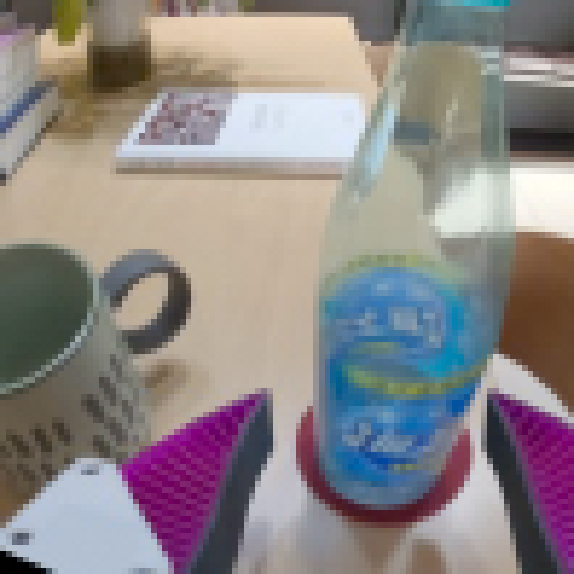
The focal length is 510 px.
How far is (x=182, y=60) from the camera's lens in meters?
0.706

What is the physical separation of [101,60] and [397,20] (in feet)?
5.319

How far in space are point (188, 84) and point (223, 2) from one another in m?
1.209

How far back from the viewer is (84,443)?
0.632ft

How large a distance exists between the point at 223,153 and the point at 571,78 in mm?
1823

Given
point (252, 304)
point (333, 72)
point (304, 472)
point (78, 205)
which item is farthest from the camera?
point (333, 72)

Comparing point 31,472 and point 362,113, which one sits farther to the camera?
point 362,113

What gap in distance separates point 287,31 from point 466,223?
83.8 cm

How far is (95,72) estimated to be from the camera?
2.009ft

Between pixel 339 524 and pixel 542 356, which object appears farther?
pixel 542 356

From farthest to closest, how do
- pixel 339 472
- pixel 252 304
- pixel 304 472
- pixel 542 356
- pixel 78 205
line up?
pixel 542 356 → pixel 78 205 → pixel 252 304 → pixel 304 472 → pixel 339 472

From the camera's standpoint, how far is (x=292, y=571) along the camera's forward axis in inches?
7.85

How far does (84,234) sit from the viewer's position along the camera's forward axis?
38.2 centimetres

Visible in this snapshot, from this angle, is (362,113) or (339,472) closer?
(339,472)

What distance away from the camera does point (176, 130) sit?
0.475 meters

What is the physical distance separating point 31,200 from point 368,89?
1.417 ft

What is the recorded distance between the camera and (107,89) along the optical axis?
24.44 inches

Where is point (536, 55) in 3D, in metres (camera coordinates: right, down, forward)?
(1.019, -0.946, 1.754)

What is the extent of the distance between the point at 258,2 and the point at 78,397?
1996 millimetres

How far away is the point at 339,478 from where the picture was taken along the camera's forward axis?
0.212 m

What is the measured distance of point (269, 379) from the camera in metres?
0.282

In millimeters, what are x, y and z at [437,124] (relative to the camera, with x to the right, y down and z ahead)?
(34, -37, 109)

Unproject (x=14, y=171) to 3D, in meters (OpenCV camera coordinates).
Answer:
(-0.288, -0.105, 0.460)
